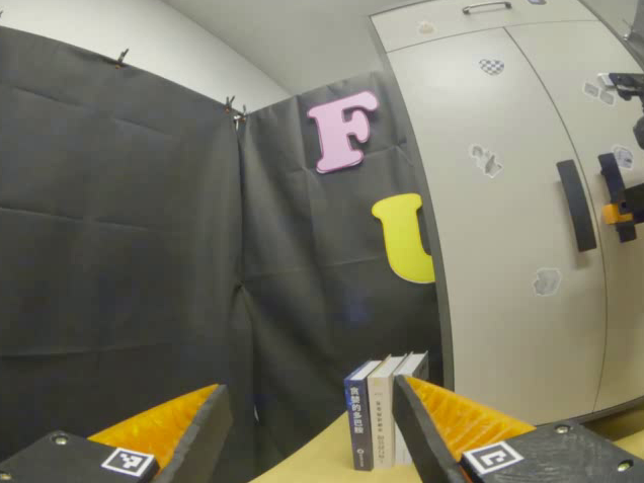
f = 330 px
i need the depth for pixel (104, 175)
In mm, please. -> It's about 759 millimeters away.
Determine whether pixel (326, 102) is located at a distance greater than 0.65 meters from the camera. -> Yes
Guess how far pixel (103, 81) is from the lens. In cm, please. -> It's about 75.0 centimeters away.
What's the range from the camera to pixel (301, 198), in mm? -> It's roughly 1198 millimeters from the lens.
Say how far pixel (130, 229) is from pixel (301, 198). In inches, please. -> It comes to 24.7 inches.
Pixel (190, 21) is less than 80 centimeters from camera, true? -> No
